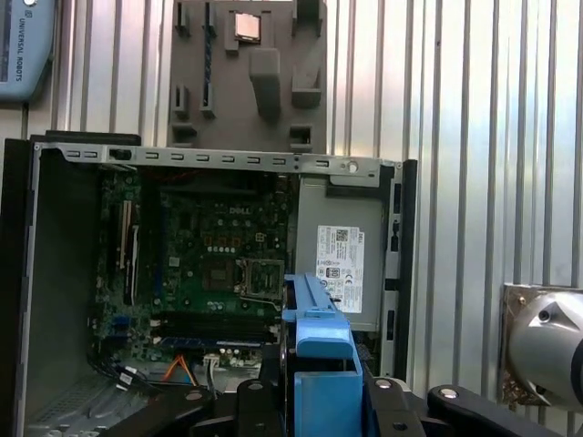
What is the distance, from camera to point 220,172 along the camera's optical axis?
0.324 metres

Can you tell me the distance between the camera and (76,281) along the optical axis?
41.3 centimetres

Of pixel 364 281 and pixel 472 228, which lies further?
pixel 472 228

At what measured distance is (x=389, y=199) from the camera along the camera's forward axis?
0.320m

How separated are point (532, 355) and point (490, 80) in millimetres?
364

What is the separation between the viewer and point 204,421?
0.104 metres

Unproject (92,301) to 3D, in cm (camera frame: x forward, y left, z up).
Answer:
(45.5, 24.9, -10.0)

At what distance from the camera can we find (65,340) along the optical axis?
1.289 ft

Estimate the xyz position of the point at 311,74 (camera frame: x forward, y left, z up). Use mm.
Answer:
(484, -31, 199)

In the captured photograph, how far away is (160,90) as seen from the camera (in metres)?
0.489

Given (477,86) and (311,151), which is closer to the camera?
(311,151)

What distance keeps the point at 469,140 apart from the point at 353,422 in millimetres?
476

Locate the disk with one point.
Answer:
(319, 346)

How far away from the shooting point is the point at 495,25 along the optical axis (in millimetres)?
496

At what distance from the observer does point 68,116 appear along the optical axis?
1.599ft

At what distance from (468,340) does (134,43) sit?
611 millimetres

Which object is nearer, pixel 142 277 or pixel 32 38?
pixel 142 277

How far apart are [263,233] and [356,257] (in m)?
0.166
